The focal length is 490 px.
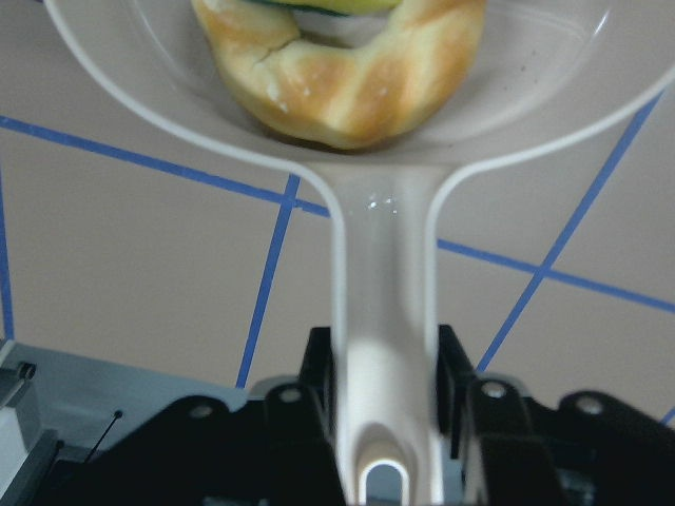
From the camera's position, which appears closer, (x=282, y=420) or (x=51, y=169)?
(x=282, y=420)

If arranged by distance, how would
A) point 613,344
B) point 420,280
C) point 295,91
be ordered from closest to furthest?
point 420,280, point 295,91, point 613,344

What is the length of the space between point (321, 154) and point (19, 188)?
34.5cm

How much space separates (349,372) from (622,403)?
0.07m

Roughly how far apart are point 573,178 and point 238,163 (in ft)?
0.86

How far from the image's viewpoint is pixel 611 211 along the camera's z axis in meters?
0.40

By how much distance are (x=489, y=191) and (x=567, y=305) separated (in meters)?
0.14

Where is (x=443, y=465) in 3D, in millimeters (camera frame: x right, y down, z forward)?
(27, 59, 136)

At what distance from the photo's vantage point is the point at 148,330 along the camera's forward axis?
467 millimetres

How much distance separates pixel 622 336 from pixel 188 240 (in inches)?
16.11

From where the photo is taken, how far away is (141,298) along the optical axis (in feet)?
1.47

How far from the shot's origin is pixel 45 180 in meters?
0.39

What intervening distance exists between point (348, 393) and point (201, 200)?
297 mm

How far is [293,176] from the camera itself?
390 mm

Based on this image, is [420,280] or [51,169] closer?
[420,280]

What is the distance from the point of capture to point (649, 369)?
48.8cm

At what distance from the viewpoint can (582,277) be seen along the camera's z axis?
0.43 meters

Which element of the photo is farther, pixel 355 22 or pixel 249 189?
pixel 249 189

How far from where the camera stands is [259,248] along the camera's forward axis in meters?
0.42

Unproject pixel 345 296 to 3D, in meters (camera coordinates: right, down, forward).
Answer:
(0.000, 0.013, 0.142)

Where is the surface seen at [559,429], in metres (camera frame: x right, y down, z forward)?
(0.045, 0.037, 0.103)

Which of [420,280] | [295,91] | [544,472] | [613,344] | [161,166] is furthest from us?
[613,344]

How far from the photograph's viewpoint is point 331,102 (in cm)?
16.9
